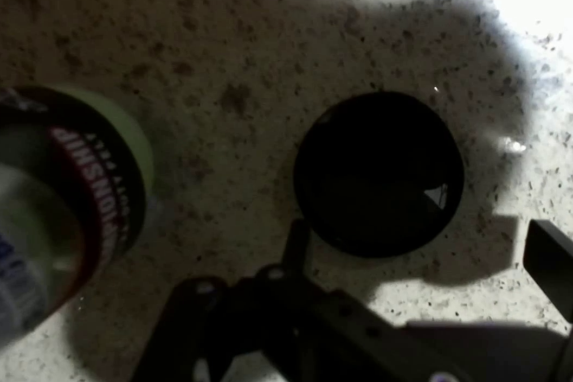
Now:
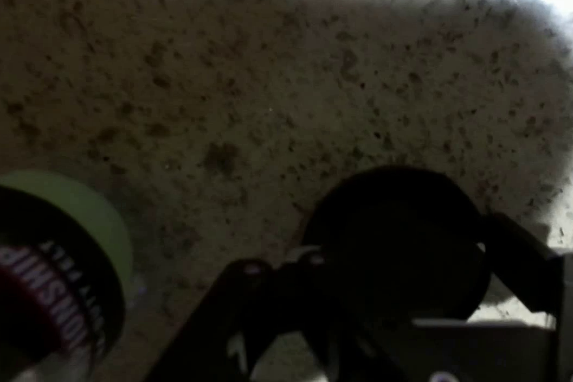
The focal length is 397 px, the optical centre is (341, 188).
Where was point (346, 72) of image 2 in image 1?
[349, 26]
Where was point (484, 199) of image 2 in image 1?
[463, 150]
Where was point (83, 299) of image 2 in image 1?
[115, 185]
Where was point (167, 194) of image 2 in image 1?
[186, 127]
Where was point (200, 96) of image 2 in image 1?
[222, 40]
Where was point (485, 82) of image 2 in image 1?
[469, 43]
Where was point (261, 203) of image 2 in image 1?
[267, 141]
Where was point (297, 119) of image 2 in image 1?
[304, 66]
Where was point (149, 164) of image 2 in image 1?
[173, 99]
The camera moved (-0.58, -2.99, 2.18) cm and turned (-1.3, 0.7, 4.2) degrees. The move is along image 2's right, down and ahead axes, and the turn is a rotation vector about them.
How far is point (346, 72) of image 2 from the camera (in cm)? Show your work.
In image 1: (349, 26)
Lens distortion: small
Corrected for the turn = (349, 26) rotated by (1.3, -0.7, -4.2) degrees = (332, 15)
Disparity in y = 15 - 72 = -57 px
Pixels from centre = 15 - 188 = -173 px
Depth = (focal length * move down - pixels from centre * move ahead) / disparity = (397 * (-2.99) - (-173) * 2.18) / (-57) = (-1187.03 - (-377.14)) / (-57) = -809.89 / (-57) = 14.2 cm
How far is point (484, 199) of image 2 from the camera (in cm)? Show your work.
In image 1: (463, 150)
Lens distortion: small
Corrected for the turn = (463, 150) rotated by (1.3, -0.7, -4.2) degrees = (455, 132)
Disparity in y = 132 - 199 = -67 px
Pixels from centre = 132 - 188 = -56 px
Depth = (focal length * move down - pixels from centre * move ahead) / disparity = (397 * (-2.99) - (-56) * 2.18) / (-67) = (-1187.03 - (-122.08)) / (-67) = -1064.95 / (-67) = 15.9 cm
